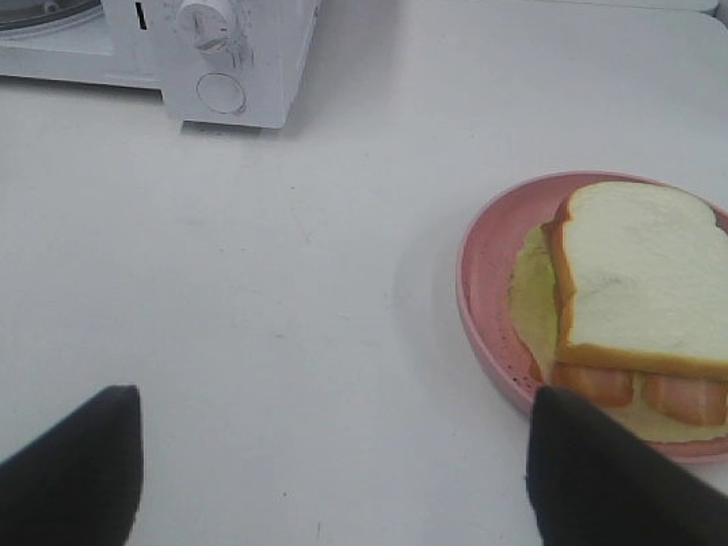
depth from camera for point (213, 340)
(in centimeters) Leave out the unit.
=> 41.8
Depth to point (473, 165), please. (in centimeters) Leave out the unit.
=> 52.8
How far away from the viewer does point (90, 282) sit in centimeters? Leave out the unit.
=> 44.1
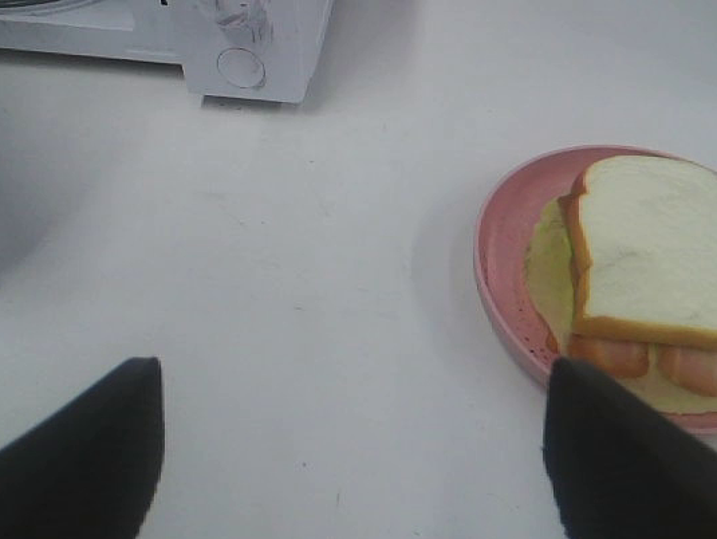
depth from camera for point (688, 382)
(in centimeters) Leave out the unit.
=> 37.4
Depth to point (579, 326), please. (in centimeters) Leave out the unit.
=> 37.3
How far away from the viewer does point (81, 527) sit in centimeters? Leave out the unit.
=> 8.7
